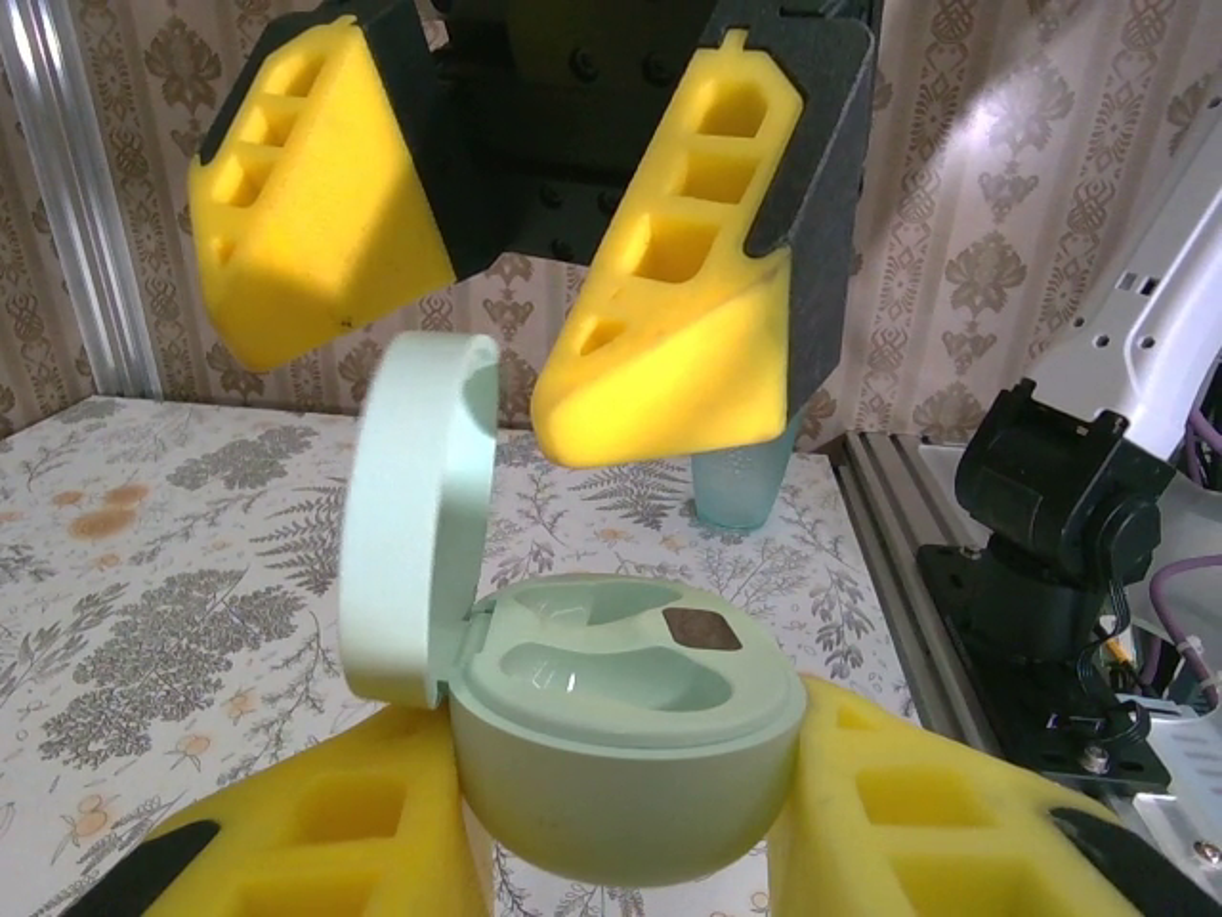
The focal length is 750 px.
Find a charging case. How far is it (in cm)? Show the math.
Pixel: (625, 707)
Edges: (357, 446), (743, 854)
Apparent size = sqrt((743 - 357)^2 + (854 - 446)^2) = 562 px
Physical size ≈ 5.4 cm
Depth = focal length * physical size / apparent size = 750 * 5.4 / 562 = 7.2 cm
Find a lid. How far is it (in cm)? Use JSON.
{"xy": [417, 505], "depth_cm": 6.5}
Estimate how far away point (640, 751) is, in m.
0.07
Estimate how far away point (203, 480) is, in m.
0.58
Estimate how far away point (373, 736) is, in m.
0.07
